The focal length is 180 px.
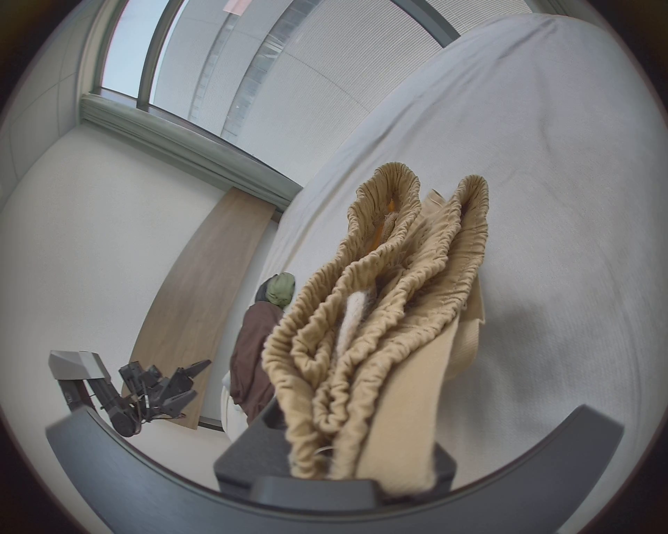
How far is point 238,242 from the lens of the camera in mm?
1077

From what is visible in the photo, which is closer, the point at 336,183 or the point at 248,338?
the point at 248,338

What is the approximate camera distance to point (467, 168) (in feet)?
0.567

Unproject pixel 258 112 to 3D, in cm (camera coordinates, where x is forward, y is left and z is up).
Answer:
(86.9, 47.6, 98.4)

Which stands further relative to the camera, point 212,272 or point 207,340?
point 212,272

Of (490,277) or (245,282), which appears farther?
(245,282)

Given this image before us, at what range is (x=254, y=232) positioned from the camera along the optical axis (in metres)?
1.173

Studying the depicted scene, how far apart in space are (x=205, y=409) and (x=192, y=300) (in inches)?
21.33

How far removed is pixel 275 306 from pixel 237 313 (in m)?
0.590

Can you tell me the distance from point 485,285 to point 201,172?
1.661 m

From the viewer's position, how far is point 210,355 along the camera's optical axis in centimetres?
71.3

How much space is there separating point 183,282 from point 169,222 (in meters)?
0.462

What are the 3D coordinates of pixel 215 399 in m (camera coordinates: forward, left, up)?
(0.640, 0.563, -0.627)

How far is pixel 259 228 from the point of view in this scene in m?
1.207

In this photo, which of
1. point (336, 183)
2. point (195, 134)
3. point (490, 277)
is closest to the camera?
point (490, 277)

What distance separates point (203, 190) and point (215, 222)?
1.230 feet

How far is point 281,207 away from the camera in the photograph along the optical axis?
136.6 cm

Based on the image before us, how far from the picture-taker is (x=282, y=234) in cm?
99.1

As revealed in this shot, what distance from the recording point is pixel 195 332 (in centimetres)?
72.0

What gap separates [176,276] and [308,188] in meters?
0.904

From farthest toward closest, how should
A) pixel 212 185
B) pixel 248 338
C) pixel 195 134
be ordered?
pixel 212 185
pixel 195 134
pixel 248 338

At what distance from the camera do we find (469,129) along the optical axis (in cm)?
18.4

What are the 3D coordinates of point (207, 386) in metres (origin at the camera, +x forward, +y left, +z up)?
(0.647, 0.599, -0.559)
